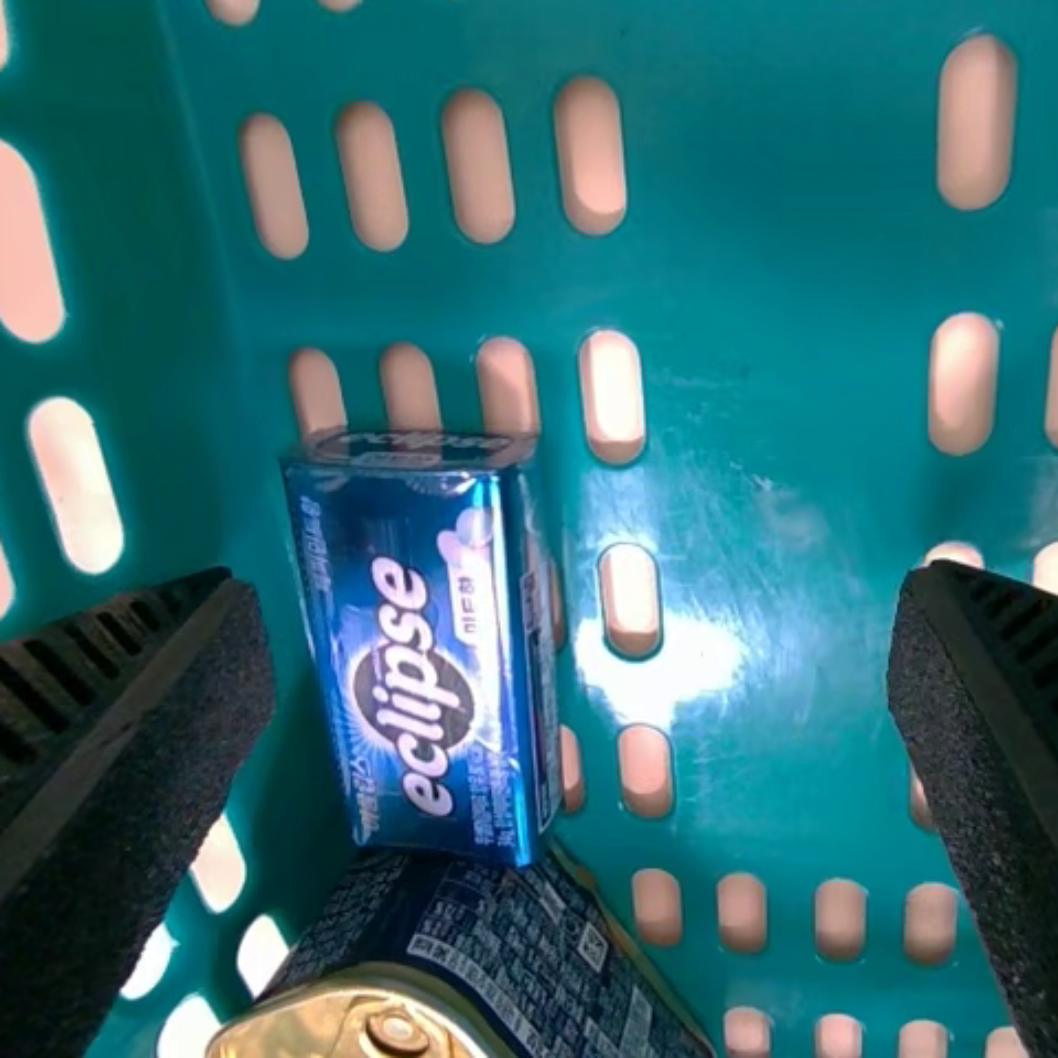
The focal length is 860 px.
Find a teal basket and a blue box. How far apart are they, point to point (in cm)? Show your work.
Teal basket: pixel (1041, 342), depth ≈ 13.2 cm
Blue box: pixel (417, 538), depth ≈ 13.3 cm
Difference in the image plane ≈ 10.1 cm
Depth difference = 13.3 - 13.2 = 0.1 cm
Straight-line distance = √(difference in the image plane² + depth difference²) = √(10.1² + 0.1²) = 10.1 cm
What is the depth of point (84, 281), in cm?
12.3
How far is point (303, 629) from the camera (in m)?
0.167
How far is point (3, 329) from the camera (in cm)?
11.3
